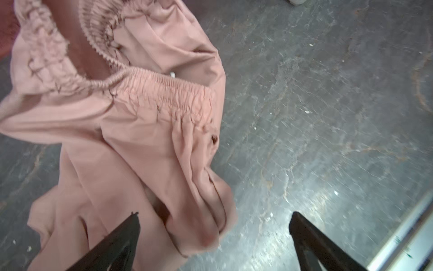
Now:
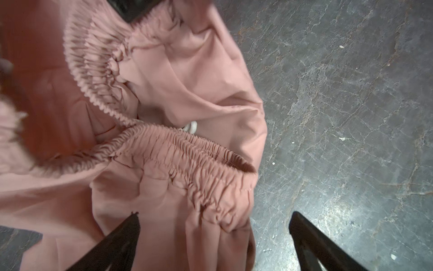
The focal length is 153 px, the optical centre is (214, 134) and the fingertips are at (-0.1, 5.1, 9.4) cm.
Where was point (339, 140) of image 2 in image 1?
[305, 112]
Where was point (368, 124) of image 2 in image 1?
[326, 102]
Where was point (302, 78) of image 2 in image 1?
[280, 66]
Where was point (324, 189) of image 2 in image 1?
[291, 147]
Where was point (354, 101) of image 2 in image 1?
[317, 85]
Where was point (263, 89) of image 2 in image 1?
[249, 72]
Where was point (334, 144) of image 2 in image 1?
[301, 116]
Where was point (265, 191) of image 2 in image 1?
[248, 148]
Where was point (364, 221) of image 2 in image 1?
[318, 169]
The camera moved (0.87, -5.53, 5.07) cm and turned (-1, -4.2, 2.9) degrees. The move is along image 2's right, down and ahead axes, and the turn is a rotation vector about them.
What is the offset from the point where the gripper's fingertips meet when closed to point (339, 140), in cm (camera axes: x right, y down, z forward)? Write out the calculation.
Match in image 1: (305, 112)
Lens distortion: small, but non-square pixels can throw off triangulation
Depth ≈ 20.3 cm
Right of the camera = (x - centre x) × depth / focal length = (339 - 214) × 20.3 / 153 = 16.6 cm
Down from the camera = (y - centre y) × depth / focal length = (140 - 134) × 20.3 / 153 = 0.8 cm
Offset = (right, down, depth) - fingertips = (16.6, 0.8, 20.3) - (-0.1, 5.1, 9.4) = (16.7, -4.3, 10.9) cm
Between the fingers? no
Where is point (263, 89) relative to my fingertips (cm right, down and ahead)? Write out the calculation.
Match in image 1: (249, 72)
Lens distortion: small, but non-square pixels can throw off triangulation
Depth ≈ 23.8 cm
Right of the camera ≈ 7.5 cm
Down from the camera ≈ -6.5 cm
Offset = (right, down, depth) - fingertips = (7.5, -6.5, 23.8) - (-0.1, 5.1, 9.4) = (7.6, -11.6, 14.4) cm
Between the fingers? no
